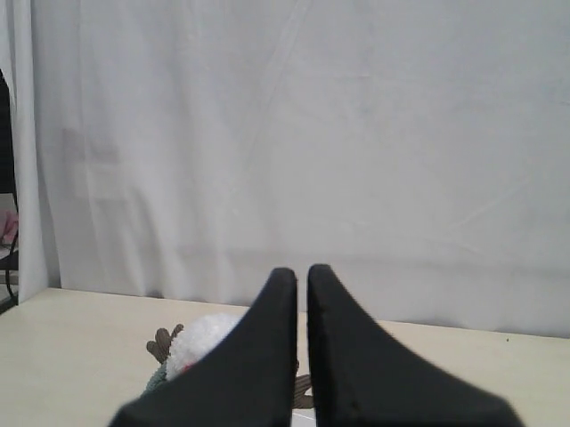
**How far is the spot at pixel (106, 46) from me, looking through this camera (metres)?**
About 0.827 metres.

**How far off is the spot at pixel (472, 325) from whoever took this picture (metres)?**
0.793 metres.

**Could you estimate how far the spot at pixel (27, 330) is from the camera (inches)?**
Looks like 32.8 inches.

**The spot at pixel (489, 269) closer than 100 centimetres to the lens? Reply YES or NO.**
YES

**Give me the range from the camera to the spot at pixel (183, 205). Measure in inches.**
Close to 34.5 inches.

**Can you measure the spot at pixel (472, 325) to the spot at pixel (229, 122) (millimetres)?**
approx 572 millimetres

